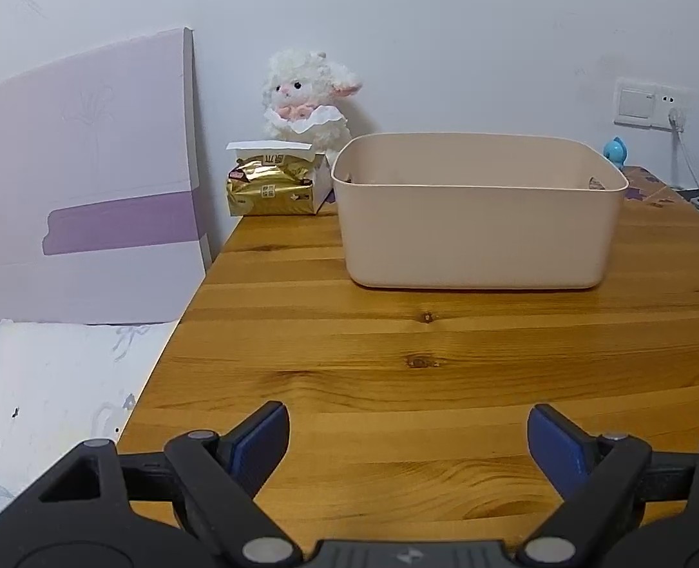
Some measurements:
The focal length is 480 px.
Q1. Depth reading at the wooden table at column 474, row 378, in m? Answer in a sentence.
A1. Along the camera's viewing axis, the wooden table at column 474, row 378 is 0.376 meters out.

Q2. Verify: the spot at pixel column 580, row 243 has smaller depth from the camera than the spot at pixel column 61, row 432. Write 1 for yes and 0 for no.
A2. 1

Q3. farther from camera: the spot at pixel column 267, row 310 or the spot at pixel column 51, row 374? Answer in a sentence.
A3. Given the spot at pixel column 267, row 310 and the spot at pixel column 51, row 374, the farther one from the lens is the spot at pixel column 51, row 374.

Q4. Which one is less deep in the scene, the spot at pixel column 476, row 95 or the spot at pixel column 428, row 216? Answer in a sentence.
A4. Between the spot at pixel column 476, row 95 and the spot at pixel column 428, row 216, the lens is nearest to the spot at pixel column 428, row 216.

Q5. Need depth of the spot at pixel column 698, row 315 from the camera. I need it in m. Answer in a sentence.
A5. The camera is separated from the spot at pixel column 698, row 315 by 0.407 meters.

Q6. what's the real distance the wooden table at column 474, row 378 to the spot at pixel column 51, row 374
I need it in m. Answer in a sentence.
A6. The vector from the wooden table at column 474, row 378 to the spot at pixel column 51, row 374 has a length of 0.843 meters.

